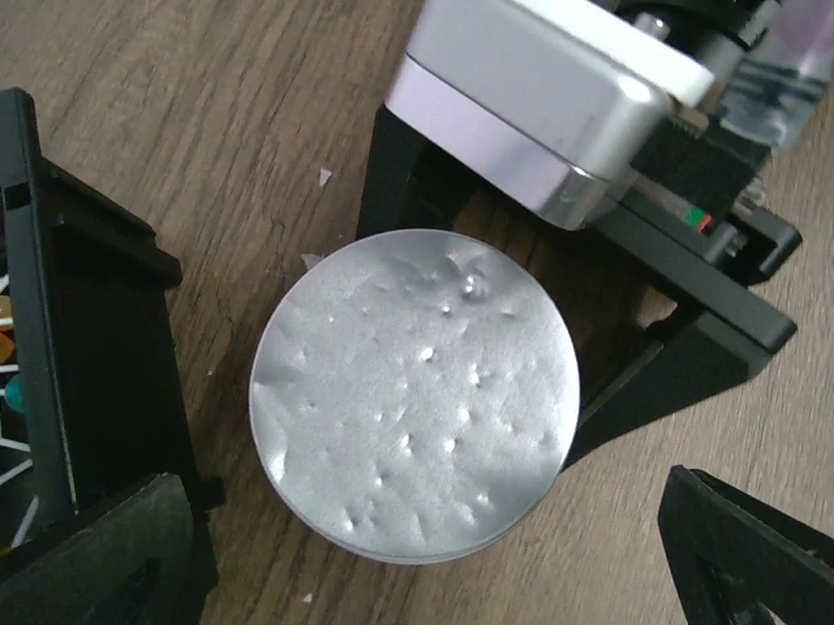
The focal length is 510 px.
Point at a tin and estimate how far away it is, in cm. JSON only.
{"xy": [413, 392], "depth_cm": 12.7}
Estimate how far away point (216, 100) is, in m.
0.229
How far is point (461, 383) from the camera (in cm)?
12.7
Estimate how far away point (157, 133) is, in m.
0.229
